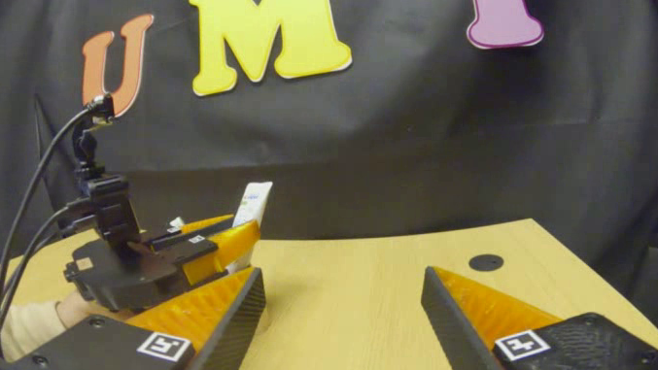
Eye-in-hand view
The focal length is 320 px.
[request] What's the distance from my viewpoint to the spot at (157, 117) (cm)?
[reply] 64cm.
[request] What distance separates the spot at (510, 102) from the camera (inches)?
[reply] 18in.
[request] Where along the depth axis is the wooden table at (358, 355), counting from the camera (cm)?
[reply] 28cm.
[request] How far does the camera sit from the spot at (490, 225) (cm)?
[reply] 55cm.
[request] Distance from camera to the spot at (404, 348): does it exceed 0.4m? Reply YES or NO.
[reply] NO.
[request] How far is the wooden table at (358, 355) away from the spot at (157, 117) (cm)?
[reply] 67cm.
